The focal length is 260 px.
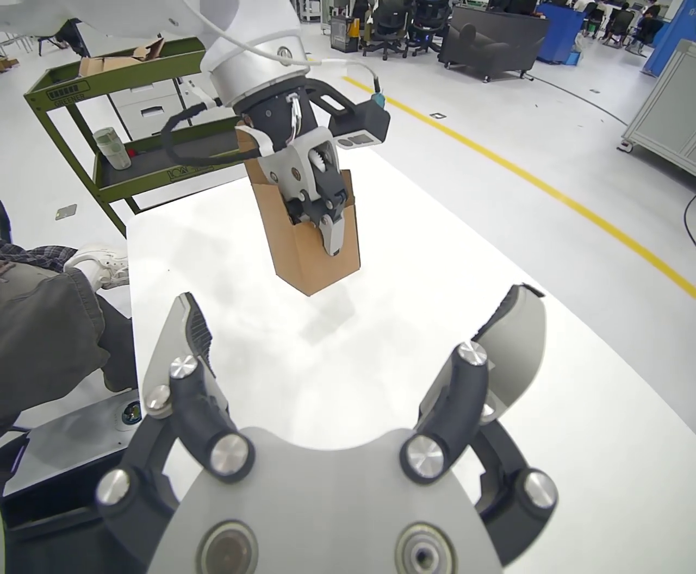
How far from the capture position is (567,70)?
3384 mm

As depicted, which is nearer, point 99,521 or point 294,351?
point 294,351

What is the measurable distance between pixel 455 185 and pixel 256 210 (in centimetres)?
152.2

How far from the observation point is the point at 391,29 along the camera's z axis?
3295 millimetres

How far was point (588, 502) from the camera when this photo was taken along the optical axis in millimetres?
239

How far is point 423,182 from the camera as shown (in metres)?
1.653

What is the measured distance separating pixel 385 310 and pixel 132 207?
1258 mm

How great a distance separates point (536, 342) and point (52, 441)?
858mm

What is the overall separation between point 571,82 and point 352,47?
305.1 cm

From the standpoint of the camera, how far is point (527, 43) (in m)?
2.625

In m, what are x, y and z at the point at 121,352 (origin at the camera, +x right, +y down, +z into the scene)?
(-0.453, 0.157, 0.548)

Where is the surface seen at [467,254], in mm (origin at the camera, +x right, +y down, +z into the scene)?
(236, -43, 446)

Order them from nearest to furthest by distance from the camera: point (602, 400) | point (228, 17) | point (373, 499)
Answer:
point (373, 499), point (228, 17), point (602, 400)

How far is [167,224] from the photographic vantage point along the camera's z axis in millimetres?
519

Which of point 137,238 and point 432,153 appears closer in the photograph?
point 137,238

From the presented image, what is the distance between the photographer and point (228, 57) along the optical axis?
156mm

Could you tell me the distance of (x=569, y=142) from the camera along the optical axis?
2.022 meters

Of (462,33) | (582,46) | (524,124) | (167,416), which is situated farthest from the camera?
(582,46)

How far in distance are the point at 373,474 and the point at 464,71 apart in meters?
4.478

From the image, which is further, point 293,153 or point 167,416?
point 293,153

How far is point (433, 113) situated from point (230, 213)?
2.544 meters

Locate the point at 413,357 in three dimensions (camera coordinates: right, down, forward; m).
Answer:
(0.107, 0.106, 0.347)

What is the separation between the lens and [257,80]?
0.164 m
